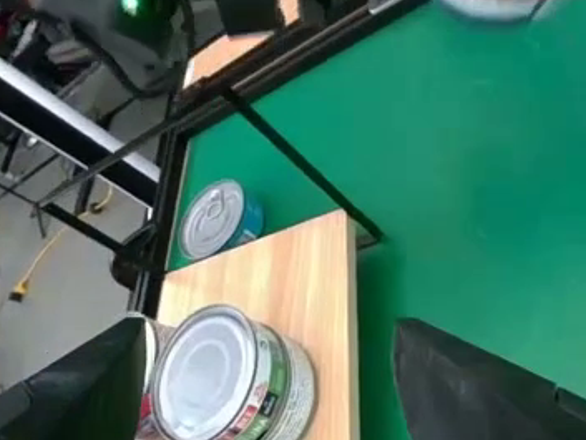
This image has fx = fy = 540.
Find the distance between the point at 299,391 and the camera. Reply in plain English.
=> The depth is 319mm.
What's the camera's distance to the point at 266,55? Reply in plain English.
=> Its depth is about 640mm.
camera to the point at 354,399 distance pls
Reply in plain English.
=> Close to 324mm.
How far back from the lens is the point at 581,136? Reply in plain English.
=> I'd estimate 364mm.
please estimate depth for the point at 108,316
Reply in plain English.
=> Its depth is about 2212mm.
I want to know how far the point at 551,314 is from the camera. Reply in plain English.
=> Looks like 321mm.
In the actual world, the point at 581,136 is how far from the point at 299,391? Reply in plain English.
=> It comes to 238mm.
